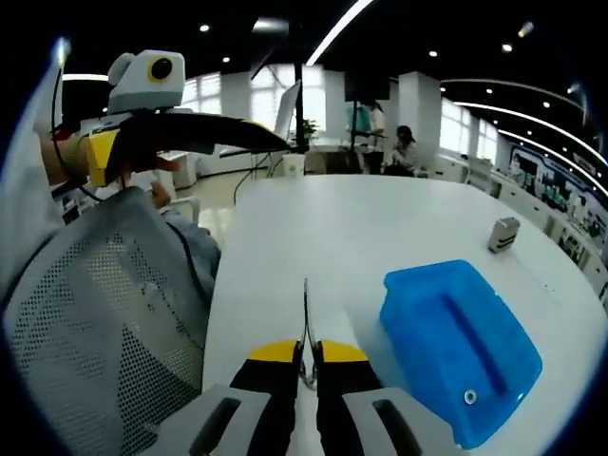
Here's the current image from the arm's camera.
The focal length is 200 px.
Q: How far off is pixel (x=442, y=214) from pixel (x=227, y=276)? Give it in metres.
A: approximately 0.490 m
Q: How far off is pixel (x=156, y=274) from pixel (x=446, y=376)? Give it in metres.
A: approximately 0.285 m
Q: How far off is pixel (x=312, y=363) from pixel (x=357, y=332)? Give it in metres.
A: approximately 0.054 m
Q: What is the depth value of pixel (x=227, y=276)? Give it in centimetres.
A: approximately 23.9 cm
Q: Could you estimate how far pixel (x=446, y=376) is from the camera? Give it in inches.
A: approximately 4.6 in
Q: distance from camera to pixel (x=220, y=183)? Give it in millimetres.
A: approximately 3366 mm
